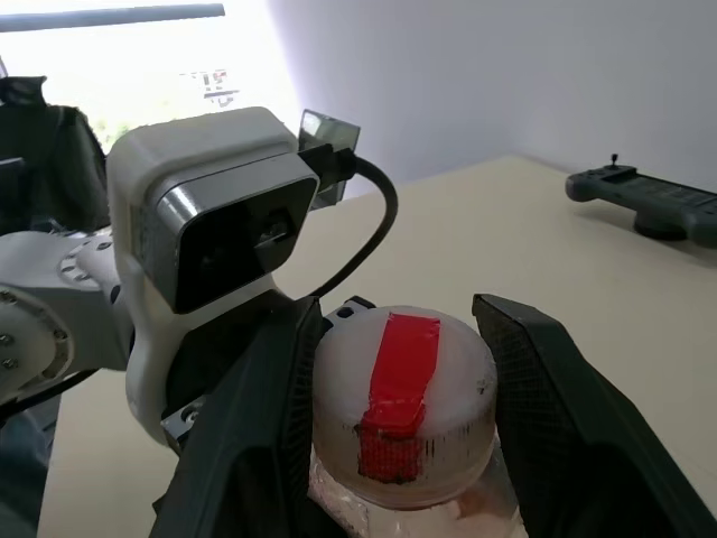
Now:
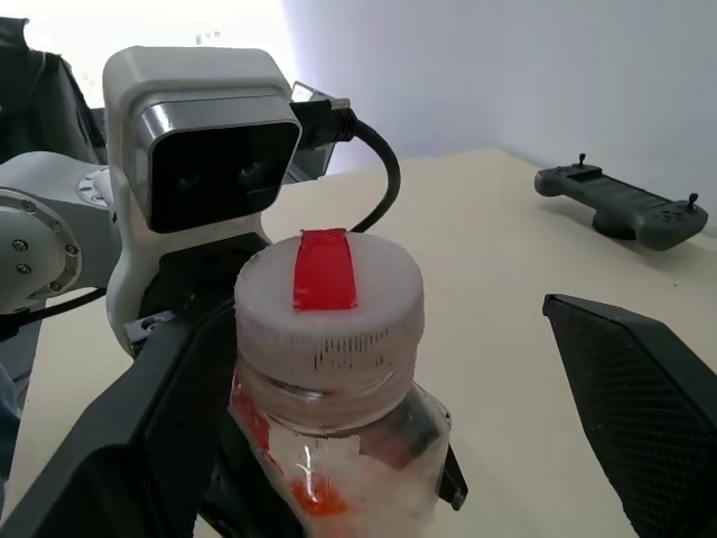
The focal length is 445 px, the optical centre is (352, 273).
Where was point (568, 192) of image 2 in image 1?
[603, 195]
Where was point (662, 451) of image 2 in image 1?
on the gripper
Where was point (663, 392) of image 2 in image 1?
on the gripper
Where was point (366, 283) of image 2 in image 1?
moved
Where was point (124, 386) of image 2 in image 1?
on the gripper
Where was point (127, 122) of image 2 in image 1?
moved
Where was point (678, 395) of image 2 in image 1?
on the gripper
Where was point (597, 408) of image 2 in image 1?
on the gripper
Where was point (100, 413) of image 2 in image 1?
on the gripper
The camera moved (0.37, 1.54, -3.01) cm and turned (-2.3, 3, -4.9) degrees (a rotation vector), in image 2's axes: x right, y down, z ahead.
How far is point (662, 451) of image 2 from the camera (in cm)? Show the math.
Match in image 1: it moves with the camera, so can't triangulate
Depth by eye ≈ 6.5 cm
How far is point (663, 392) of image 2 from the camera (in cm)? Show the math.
Match in image 1: it moves with the camera, so can't triangulate
Depth by eye ≈ 6.5 cm
